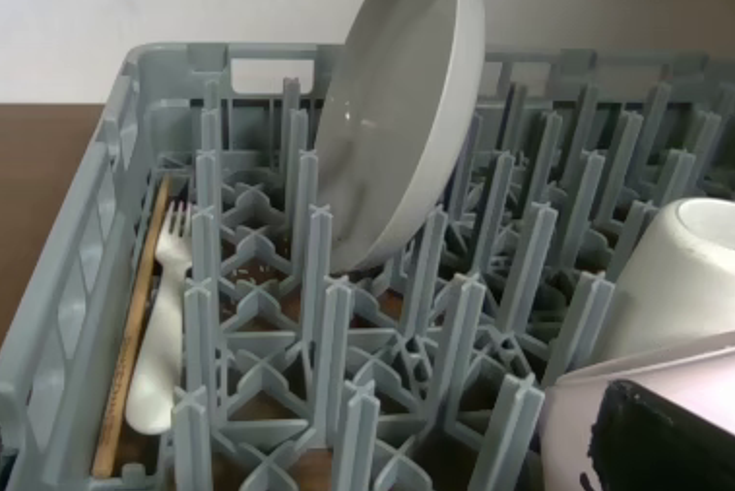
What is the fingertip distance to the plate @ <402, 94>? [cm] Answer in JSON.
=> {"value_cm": 28.7}
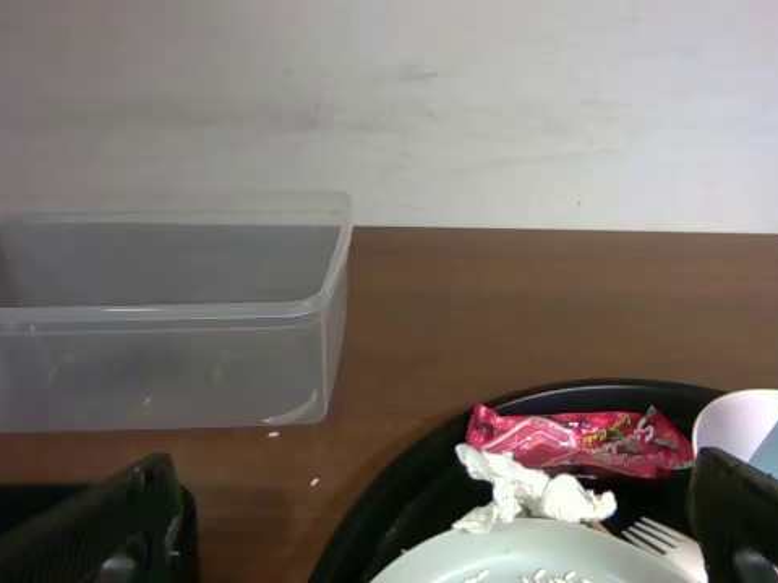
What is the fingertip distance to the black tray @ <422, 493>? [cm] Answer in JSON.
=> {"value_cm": 21.1}
